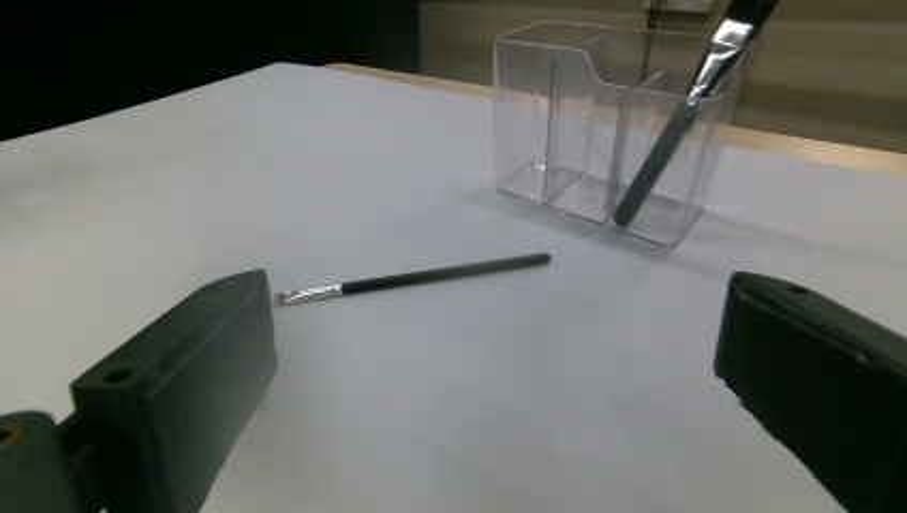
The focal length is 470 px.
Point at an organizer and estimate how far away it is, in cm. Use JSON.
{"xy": [593, 80], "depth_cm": 24.1}
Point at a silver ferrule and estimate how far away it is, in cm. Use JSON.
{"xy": [306, 293], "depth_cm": 24.6}
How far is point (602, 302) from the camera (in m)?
0.230
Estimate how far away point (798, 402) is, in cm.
6.7
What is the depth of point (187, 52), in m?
0.849
